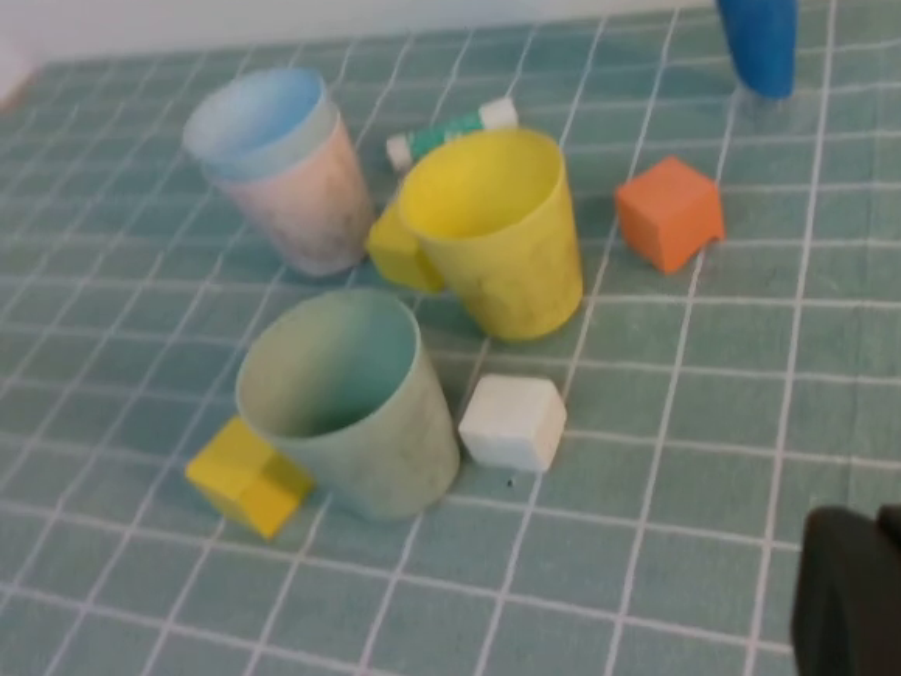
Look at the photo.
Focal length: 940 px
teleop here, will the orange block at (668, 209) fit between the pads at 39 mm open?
no
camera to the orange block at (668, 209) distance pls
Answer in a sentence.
The distance between the lens and the orange block at (668, 209) is 44.0 cm.
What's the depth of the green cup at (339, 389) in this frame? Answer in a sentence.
The z-distance from the camera to the green cup at (339, 389) is 42.1 cm.
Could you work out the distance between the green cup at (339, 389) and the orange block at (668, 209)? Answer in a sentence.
The green cup at (339, 389) and the orange block at (668, 209) sit about 17.4 cm from each other.
